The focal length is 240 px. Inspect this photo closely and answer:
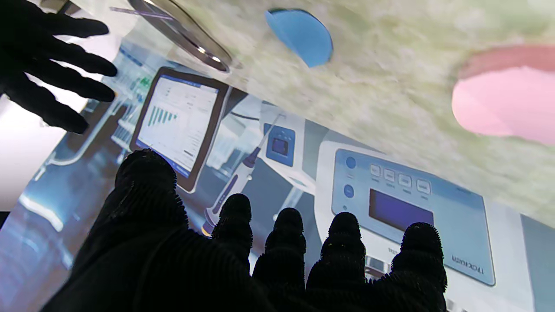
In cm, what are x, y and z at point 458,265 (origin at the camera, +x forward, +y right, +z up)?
(46.8, 36.7, -22.1)

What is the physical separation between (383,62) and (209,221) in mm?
591

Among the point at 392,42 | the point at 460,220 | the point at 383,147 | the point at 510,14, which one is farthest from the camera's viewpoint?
the point at 460,220

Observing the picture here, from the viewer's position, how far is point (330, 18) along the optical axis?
0.19m

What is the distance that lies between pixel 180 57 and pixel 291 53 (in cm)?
44.5

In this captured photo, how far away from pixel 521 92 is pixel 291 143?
505 millimetres

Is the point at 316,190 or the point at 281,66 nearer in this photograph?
the point at 281,66

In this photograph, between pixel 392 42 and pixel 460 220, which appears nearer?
pixel 392 42

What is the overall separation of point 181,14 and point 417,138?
37.1 centimetres

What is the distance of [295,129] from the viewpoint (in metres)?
0.66

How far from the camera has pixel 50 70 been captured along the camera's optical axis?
0.23 meters

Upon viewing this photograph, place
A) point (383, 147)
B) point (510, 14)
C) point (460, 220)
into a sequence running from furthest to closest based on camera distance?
point (460, 220) > point (383, 147) > point (510, 14)

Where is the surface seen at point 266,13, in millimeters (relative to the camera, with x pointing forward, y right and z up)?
(232, -8, 139)

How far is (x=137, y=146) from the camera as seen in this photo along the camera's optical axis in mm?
848

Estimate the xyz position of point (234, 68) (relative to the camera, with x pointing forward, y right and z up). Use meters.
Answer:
(0.444, -0.076, 0.163)

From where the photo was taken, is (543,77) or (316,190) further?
(316,190)

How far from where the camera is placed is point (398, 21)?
0.534 ft

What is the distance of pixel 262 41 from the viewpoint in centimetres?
29.0

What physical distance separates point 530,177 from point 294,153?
44.8 centimetres

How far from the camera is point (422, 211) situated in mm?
513

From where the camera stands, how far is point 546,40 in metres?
0.12

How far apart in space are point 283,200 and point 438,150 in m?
0.37

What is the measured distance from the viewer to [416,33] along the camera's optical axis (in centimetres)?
16.4
